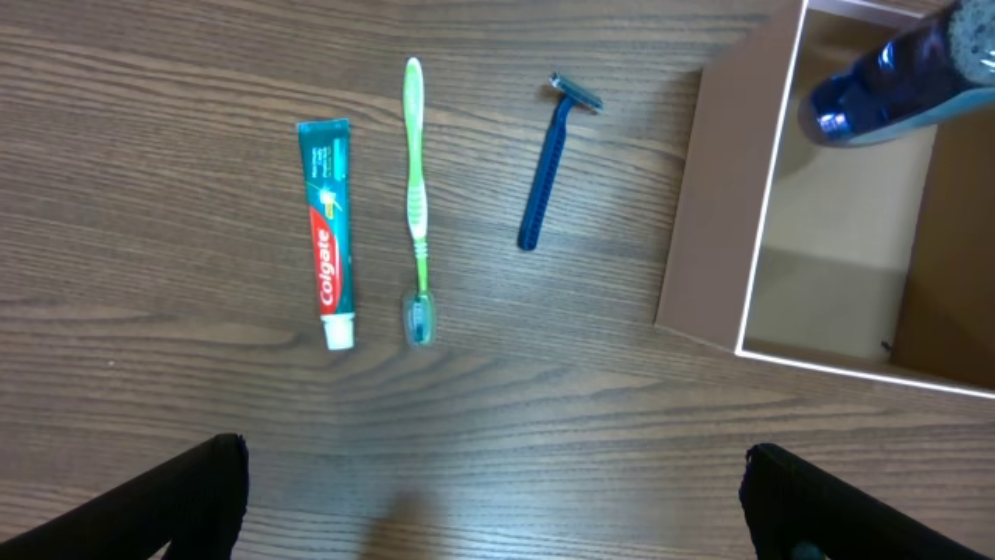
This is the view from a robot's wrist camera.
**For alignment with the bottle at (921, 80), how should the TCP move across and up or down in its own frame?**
Move the gripper 19.9 cm right and 5.4 cm up.

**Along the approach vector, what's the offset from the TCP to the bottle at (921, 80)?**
About 18.3 cm along the axis.

